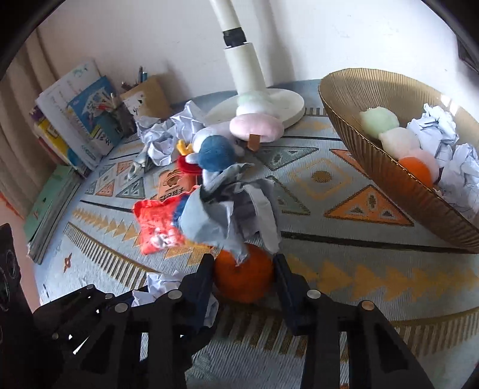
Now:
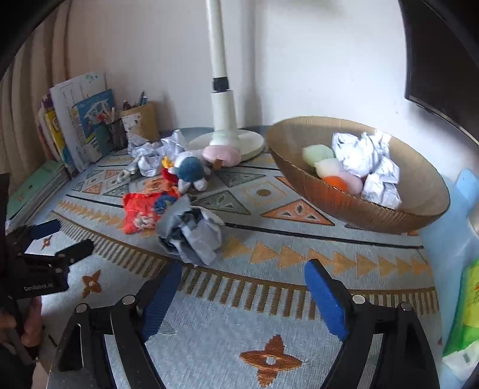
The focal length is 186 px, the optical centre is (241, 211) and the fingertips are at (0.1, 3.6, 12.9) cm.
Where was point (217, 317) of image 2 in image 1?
[277, 371]
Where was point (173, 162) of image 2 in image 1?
[191, 145]
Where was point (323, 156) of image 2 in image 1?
[389, 125]
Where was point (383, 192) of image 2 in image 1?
[463, 187]
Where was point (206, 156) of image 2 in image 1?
[235, 132]
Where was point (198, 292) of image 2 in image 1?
[251, 340]
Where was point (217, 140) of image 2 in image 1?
[245, 106]
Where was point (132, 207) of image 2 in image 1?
[146, 220]
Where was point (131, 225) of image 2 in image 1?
[149, 245]
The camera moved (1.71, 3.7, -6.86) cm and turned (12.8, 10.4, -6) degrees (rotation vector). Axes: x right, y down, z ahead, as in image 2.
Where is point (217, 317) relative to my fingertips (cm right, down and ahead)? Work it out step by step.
Match in image 1: (277, 371)
Lens distortion: too large to triangulate
Depth by eye ≈ 13.2 cm
Right of the camera ≈ -1.9 cm
Down from the camera ≈ 8.6 cm
Offset = (right, down, depth) − fingertips = (-1.9, 8.6, 13.2) − (0.1, 3.6, 12.9) = (-2.0, 5.0, 0.3) cm
Would closing now pinch that exact spot? no
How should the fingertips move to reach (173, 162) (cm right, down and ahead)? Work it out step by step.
Match in image 1: (191, 145)
Lens distortion: small
Without the rotation = (191, 145) rotated by (-12.8, -10.4, 6) degrees = (162, 180)
Disparity in y = 180 − 162 = 18 px
Pixels from centre = 180 − 211 = -31 px
Depth = (focal length × move down − pixels from centre × move ahead) ÷ disparity = (186 × 3.7 − (-31) × (-6.86)) ÷ 18 = (688.2 − 212.66) ÷ 18 = 475.54 ÷ 18 = 26.4 cm
Right of the camera ≈ -10.4 cm
Down from the camera ≈ -7.5 cm
Offset = (right, down, depth) − fingertips = (-10.4, -7.5, 26.4) − (0.1, 3.6, 12.9) = (-10.5, -11.1, 13.5) cm
Would closing now pinch that exact spot? no
